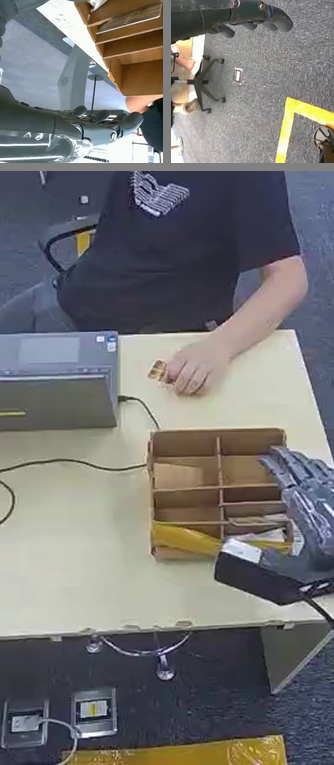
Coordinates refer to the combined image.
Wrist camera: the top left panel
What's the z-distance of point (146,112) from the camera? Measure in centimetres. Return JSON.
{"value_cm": 63}
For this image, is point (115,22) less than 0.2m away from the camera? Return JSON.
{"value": true}
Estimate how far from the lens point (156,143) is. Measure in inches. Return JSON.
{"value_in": 26}
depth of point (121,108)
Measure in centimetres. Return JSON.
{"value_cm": 509}
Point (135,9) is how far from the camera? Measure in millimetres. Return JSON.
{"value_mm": 151}
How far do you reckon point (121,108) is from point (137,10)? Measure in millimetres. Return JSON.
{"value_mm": 5226}
